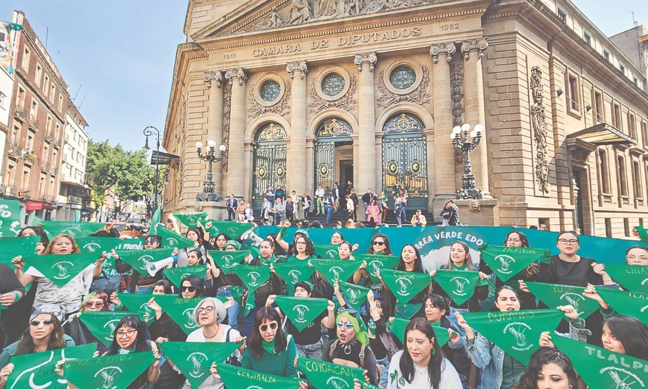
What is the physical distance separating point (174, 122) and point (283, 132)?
2378 cm

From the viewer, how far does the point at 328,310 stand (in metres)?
4.56

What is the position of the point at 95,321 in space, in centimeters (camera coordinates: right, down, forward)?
(-296, 164, 423)

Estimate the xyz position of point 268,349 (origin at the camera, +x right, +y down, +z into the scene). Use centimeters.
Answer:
(-65, 181, 380)

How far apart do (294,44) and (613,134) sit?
20655mm

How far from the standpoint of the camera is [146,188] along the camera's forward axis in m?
48.5

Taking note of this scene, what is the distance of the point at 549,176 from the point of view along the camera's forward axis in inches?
758

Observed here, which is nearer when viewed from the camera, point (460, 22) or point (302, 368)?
point (302, 368)

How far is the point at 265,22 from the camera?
20781 mm

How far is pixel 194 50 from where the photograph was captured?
874 inches

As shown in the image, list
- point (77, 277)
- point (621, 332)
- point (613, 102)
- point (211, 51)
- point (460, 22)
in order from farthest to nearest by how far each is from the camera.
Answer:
point (613, 102) → point (211, 51) → point (460, 22) → point (77, 277) → point (621, 332)

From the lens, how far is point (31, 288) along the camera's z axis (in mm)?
4953

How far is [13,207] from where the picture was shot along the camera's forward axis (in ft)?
23.2

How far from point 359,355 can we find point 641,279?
13.0 ft

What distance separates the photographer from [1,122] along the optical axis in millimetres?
26234

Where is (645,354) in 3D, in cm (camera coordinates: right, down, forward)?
(276, 137, 280)

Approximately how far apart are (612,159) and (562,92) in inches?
412

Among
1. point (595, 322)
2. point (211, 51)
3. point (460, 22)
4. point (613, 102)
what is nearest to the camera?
point (595, 322)

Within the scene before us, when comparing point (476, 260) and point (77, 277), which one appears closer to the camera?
point (77, 277)

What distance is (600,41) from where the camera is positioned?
29.8 meters

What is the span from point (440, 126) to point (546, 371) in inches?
654

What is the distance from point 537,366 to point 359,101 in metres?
17.9

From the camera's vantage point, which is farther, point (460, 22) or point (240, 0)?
point (240, 0)
